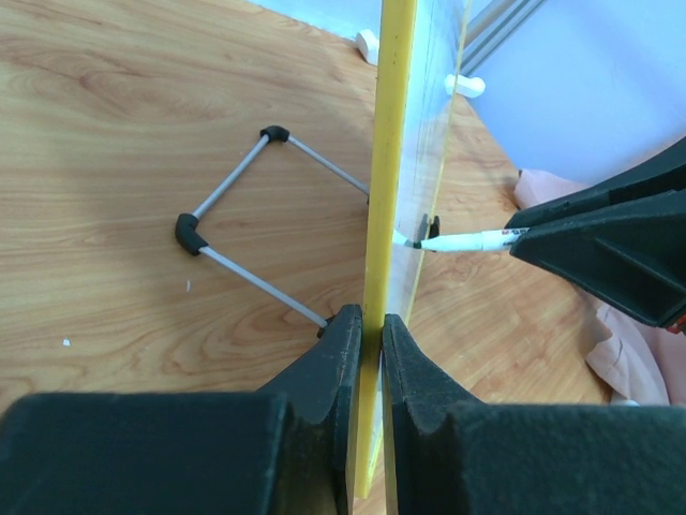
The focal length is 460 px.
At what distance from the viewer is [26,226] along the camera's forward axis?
211mm

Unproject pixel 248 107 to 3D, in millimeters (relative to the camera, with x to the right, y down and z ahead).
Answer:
(-74, -117, 370)

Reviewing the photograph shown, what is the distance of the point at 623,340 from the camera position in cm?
51.3

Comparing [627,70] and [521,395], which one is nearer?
[521,395]

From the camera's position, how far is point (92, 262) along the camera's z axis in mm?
221

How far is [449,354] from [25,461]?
34.7 cm

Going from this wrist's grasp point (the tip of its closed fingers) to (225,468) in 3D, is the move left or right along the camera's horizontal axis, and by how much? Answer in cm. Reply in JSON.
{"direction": "left", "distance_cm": 1.7}

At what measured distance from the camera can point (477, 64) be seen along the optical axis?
34.20 inches

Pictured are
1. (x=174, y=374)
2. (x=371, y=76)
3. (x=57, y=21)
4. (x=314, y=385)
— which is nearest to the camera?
(x=314, y=385)

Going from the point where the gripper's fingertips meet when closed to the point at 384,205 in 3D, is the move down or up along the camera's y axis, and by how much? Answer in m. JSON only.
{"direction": "up", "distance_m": 0.032}

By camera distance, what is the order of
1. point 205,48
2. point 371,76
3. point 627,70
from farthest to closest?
point 627,70 → point 371,76 → point 205,48

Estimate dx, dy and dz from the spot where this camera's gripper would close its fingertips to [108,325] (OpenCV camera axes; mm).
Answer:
(-112, 10, 60)

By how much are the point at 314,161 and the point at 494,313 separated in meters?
0.225

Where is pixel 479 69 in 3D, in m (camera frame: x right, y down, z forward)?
(0.263, -0.360, 0.871)

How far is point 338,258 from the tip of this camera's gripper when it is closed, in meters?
0.188

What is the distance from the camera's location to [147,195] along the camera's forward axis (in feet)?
0.860

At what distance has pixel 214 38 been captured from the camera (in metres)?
0.397

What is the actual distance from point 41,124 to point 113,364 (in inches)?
5.25

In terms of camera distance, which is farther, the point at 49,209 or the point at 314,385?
the point at 49,209

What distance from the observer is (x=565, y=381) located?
1.501ft

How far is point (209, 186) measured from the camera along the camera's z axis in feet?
0.971

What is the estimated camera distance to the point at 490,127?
869mm

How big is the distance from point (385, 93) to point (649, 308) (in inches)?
7.37

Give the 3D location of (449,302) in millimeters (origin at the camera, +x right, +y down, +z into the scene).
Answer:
(94, 39, 402)

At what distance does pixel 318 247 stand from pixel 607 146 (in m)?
0.653

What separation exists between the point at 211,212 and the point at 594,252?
0.692ft

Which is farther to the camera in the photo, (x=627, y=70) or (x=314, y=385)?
(x=627, y=70)
